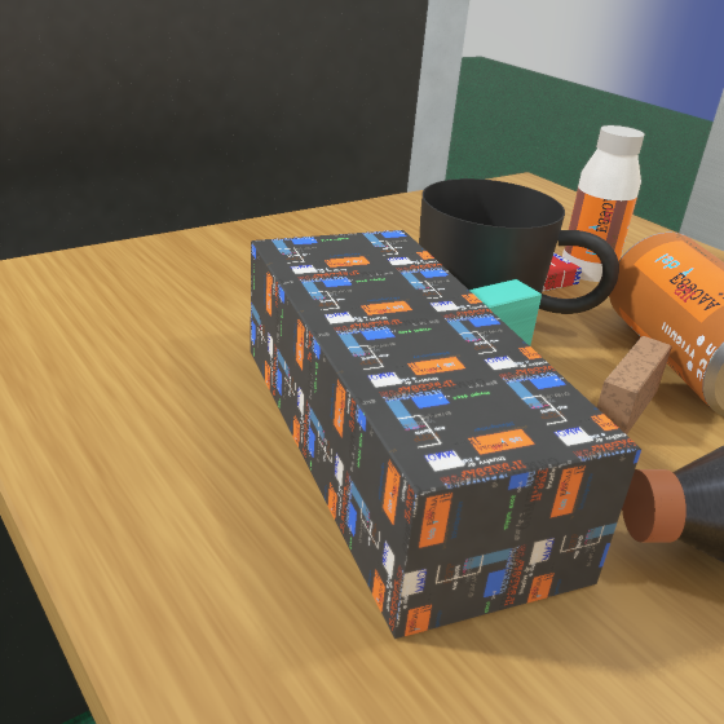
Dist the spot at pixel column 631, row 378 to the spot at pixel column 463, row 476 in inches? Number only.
7.1
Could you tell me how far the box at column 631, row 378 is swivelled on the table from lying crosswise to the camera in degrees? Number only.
55
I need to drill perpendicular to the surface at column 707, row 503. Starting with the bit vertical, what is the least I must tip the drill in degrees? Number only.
51
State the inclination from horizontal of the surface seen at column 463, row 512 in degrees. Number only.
90
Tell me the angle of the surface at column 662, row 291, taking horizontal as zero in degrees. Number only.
61
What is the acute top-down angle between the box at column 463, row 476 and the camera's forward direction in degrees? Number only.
24
